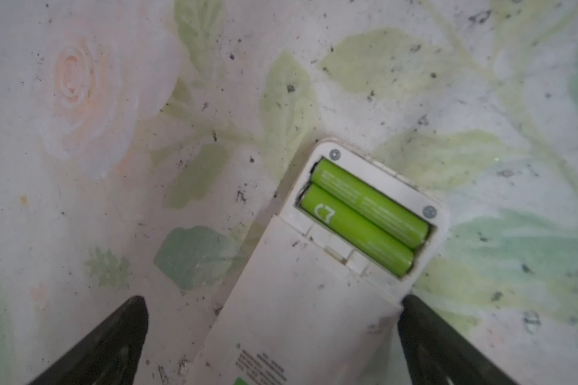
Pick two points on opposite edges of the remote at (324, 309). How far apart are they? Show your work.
Physical span ≈ 5.7 cm
Edges: (245, 265), (383, 342)
Span in pixels = sqrt((383 - 245)^2 + (342 - 265)^2) = 158 px
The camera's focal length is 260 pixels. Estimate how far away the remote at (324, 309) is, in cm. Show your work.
Depth = focal length * physical span / span in pixels = 260 * 5.7 / 158 = 9.4 cm
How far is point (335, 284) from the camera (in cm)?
9.5
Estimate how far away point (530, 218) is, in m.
0.090
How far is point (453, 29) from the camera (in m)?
0.097
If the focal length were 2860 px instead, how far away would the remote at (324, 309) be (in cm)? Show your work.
Depth = focal length * physical span / span in pixels = 2860 * 5.7 / 158 = 103.2 cm
